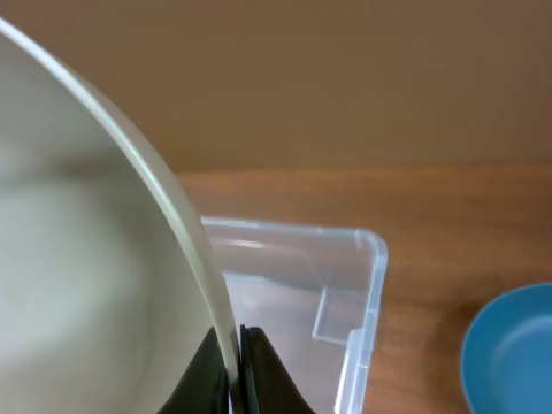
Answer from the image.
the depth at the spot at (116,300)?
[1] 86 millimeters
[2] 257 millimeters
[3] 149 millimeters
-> 3
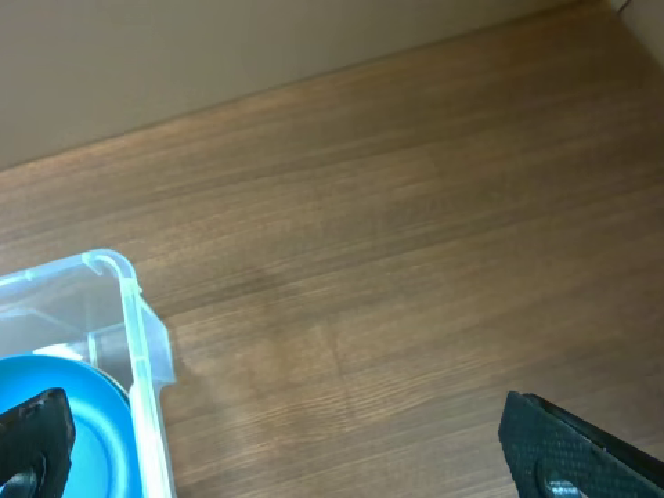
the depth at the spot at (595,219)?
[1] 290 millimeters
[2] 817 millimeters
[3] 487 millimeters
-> 3
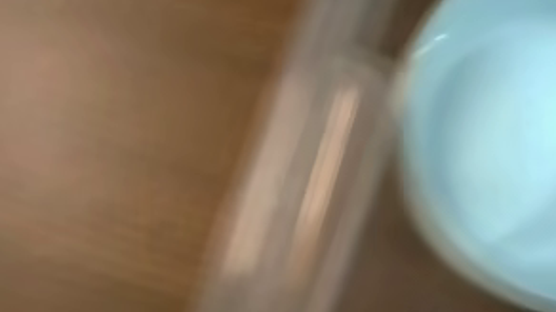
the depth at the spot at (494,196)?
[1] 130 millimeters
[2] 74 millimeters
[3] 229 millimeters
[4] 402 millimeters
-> 3
